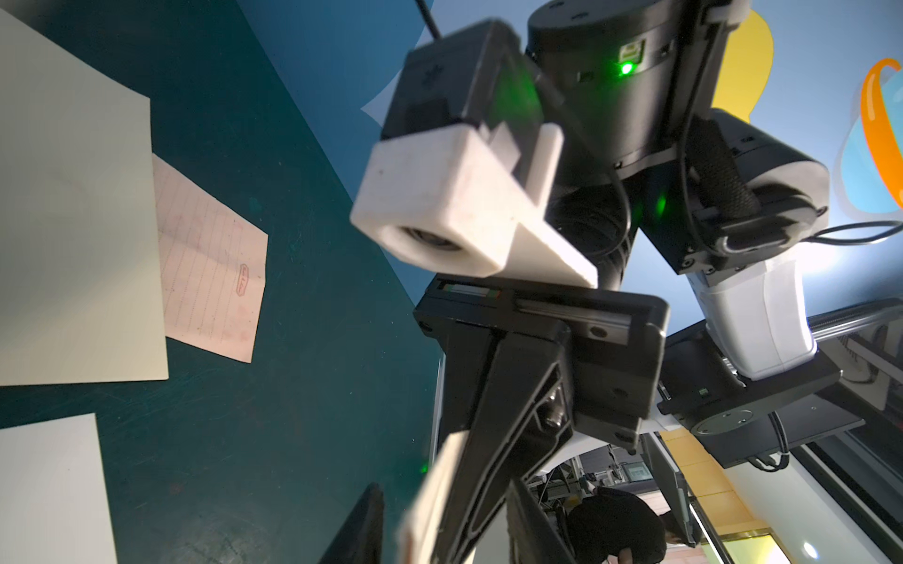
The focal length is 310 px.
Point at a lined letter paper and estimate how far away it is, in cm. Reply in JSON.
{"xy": [210, 274], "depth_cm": 25.5}
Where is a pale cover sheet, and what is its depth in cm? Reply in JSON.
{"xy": [74, 221], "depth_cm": 18.7}
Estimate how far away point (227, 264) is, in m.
0.273
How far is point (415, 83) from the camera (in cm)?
7.1
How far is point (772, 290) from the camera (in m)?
0.202
